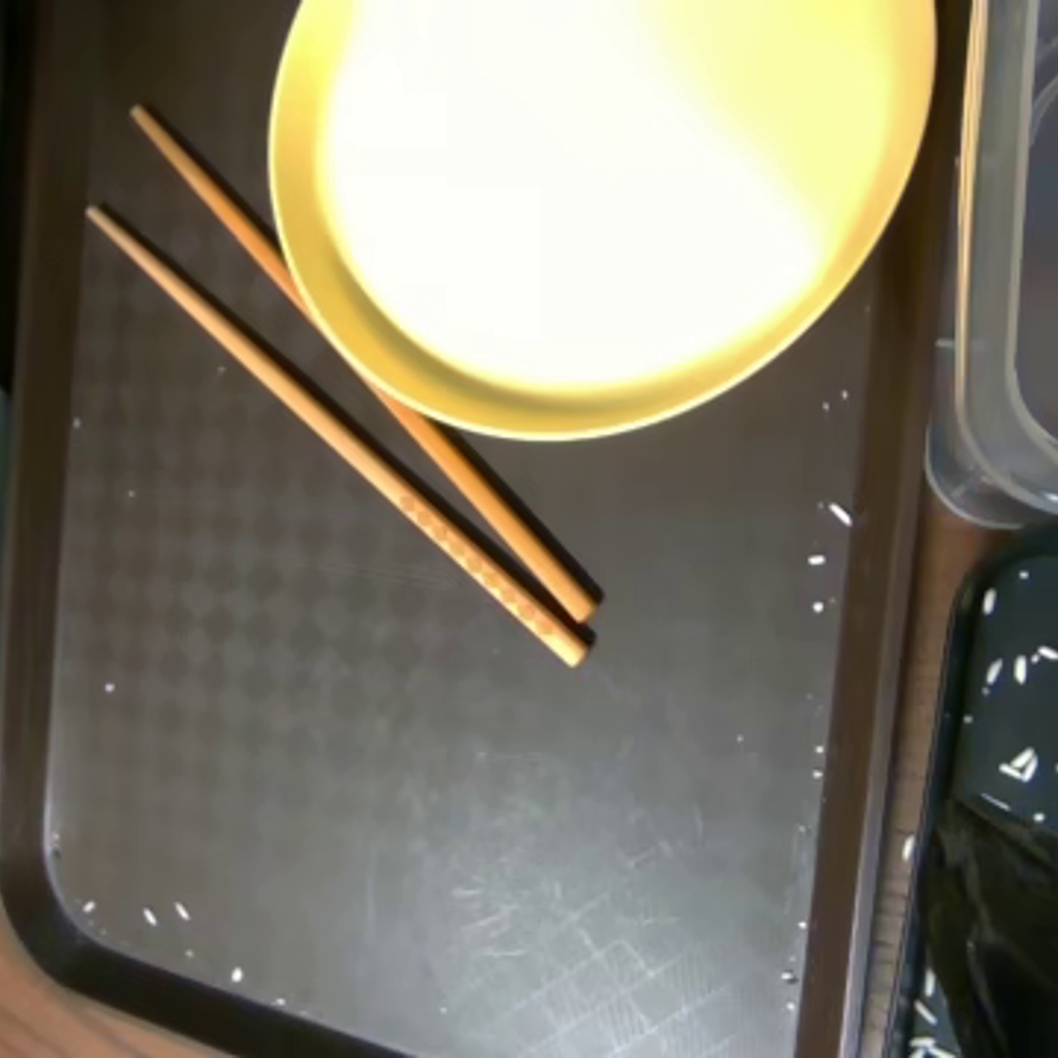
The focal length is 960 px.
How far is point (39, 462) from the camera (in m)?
0.359
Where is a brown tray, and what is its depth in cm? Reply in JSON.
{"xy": [501, 853], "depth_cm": 29.0}
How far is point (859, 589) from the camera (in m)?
0.249
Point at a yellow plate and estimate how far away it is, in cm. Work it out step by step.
Position in the image: (586, 177)
Endpoints: (277, 220), (886, 220)
Size in pixels = 886 - 277 = 609 px
True size: about 17.5 cm
Depth = focal length * true size / size in pixels = 960 * 17.5 / 609 = 27.6 cm
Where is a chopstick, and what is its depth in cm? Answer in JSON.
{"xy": [339, 436], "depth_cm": 30.9}
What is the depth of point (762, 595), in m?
0.259
